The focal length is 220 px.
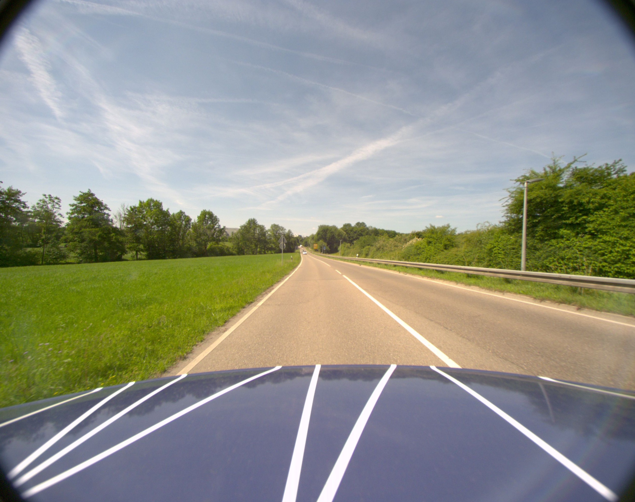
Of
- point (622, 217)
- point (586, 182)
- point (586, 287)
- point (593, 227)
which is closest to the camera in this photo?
point (586, 287)

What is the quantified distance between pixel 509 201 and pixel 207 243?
263ft

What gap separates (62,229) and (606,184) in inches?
2779

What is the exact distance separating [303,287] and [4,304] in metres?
9.42

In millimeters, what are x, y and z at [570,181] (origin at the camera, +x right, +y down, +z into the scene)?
(11218, -3208, 9928)

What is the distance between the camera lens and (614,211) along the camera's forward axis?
850 cm

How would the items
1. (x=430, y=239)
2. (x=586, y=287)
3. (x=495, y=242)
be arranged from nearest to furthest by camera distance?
1. (x=586, y=287)
2. (x=495, y=242)
3. (x=430, y=239)

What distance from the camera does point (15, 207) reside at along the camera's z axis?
36.7 meters

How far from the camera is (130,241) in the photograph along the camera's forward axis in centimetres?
5741

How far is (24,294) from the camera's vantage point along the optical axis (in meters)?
8.43

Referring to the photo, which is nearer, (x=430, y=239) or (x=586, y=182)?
(x=586, y=182)

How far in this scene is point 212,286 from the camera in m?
10.5

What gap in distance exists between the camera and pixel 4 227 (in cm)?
3650

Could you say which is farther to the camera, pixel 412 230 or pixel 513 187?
pixel 412 230

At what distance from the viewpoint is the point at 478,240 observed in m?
15.6

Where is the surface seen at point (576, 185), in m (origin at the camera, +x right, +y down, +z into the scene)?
(11.65, -3.08, 10.08)

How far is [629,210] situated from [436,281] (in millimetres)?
6974

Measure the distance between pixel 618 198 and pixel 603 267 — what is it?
2889 millimetres

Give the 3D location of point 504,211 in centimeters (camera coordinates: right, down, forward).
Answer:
(993, -225, 1192)

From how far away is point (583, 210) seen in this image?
31.0 ft

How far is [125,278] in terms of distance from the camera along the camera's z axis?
13.2 m

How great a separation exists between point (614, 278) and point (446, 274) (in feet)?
18.2

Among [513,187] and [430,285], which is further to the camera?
[513,187]
